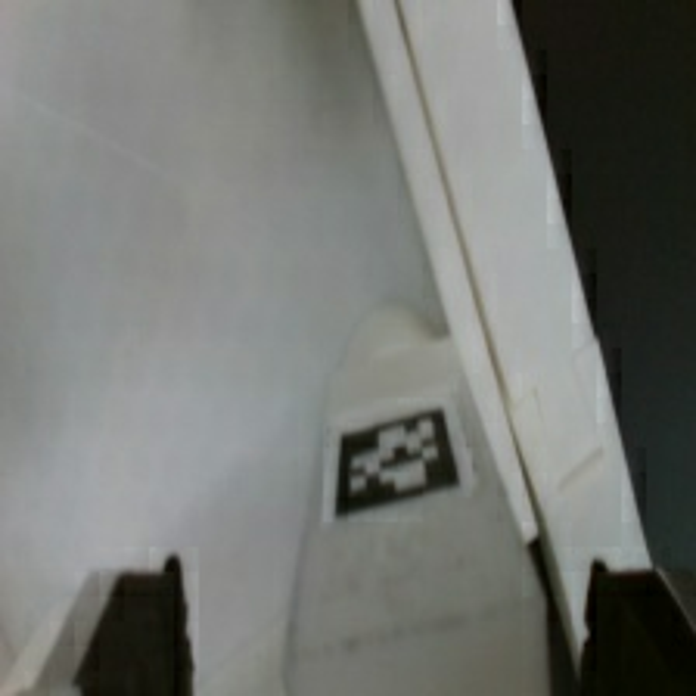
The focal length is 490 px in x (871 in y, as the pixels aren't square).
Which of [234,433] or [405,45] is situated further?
[234,433]

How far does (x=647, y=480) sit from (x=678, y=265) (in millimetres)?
37

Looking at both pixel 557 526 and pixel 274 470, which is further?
pixel 274 470

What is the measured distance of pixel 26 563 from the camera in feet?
0.507

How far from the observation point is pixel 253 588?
0.154 m

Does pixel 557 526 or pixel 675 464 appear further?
pixel 675 464

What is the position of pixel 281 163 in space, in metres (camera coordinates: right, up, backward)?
(-0.020, 0.028, -0.134)

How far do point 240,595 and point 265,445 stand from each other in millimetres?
30

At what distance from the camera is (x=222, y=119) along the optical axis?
5.20 inches

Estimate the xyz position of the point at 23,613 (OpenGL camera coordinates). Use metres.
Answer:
(-0.106, -0.049, -0.157)

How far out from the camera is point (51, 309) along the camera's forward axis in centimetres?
14.1

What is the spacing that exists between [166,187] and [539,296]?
98 millimetres

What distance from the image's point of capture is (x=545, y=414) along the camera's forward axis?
0.115 metres

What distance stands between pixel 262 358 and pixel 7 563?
0.298 ft

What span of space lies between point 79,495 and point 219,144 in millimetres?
76

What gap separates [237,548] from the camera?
0.152m

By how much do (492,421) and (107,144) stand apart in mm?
109

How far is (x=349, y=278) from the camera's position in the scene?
138mm

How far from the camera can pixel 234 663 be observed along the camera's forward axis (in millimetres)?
158

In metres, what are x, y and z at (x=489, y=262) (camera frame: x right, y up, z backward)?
(0.031, 0.010, -0.110)

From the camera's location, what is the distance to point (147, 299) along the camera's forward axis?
5.53 inches
